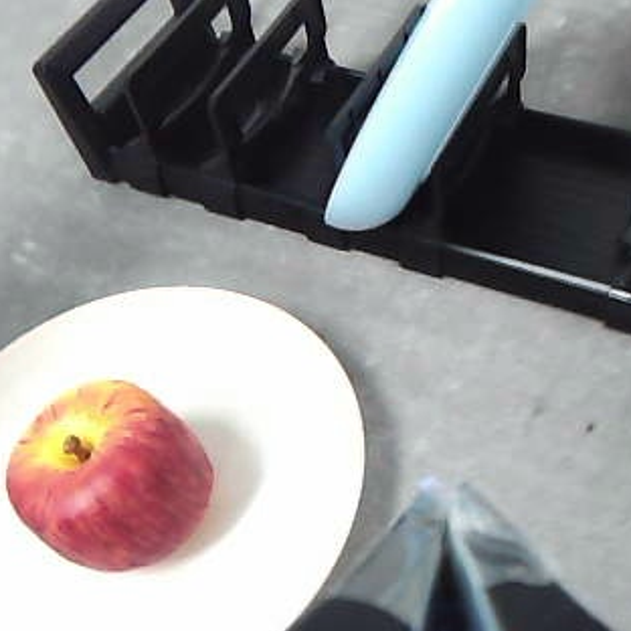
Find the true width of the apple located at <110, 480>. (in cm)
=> 7.4 centimetres
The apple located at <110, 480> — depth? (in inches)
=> 13.2 inches
